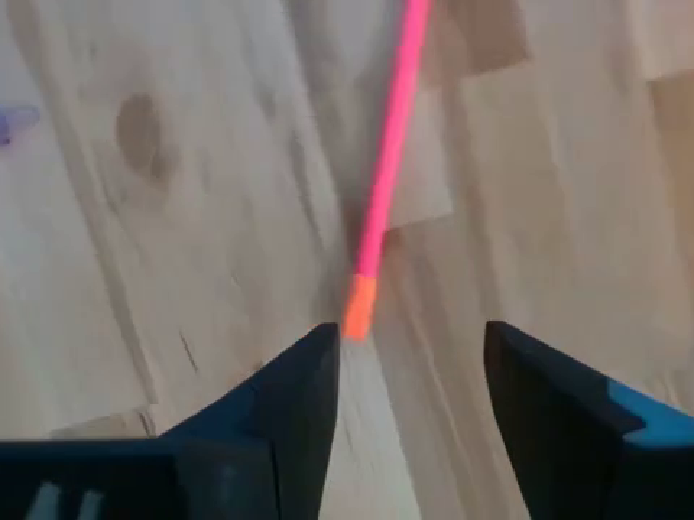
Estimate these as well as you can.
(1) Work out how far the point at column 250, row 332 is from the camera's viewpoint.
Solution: 184 millimetres
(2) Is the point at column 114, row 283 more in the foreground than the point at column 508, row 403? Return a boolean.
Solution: false
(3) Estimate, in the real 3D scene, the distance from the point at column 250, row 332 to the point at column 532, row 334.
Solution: 113 millimetres
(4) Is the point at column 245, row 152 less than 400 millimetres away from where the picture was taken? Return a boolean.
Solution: true
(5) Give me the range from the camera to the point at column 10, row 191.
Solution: 179 millimetres
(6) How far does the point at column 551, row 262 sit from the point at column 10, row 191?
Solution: 209 millimetres
